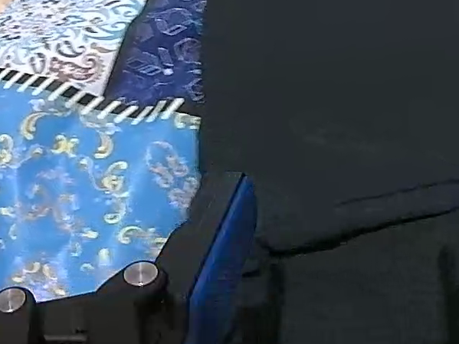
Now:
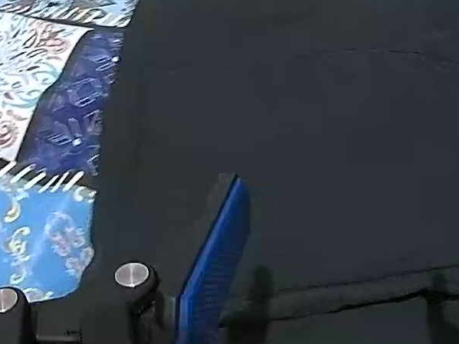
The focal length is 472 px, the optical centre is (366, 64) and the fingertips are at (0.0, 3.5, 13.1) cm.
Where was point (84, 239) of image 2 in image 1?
[188, 168]
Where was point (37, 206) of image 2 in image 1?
[133, 138]
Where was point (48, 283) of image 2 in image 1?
[150, 219]
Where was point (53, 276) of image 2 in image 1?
[155, 211]
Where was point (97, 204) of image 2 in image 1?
[201, 131]
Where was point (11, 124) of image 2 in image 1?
[95, 57]
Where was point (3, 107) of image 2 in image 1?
[86, 41]
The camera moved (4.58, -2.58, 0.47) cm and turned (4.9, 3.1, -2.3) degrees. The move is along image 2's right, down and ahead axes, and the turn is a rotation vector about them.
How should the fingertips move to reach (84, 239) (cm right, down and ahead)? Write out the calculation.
In image 1: (188, 168)
Lens distortion: too large to triangulate
Estimated depth ≈ 19.8 cm
Right of the camera ≈ -14.4 cm
Down from the camera ≈ 8.9 cm
From the fingertips = (right, down, depth) - fingertips = (-14.4, 8.9, 19.8) - (0.0, 3.5, 13.1) = (-14.4, 5.4, 6.7) cm
Would closing now pinch that exact spot? no
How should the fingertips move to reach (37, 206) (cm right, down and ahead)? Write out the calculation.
In image 1: (133, 138)
Lens distortion: too large to triangulate
Estimated depth ≈ 19.8 cm
Right of the camera ≈ -17.5 cm
Down from the camera ≈ 7.6 cm
From the fingertips = (right, down, depth) - fingertips = (-17.5, 7.6, 19.8) - (0.0, 3.5, 13.1) = (-17.5, 4.1, 6.7) cm
Would closing now pinch that exact spot? no
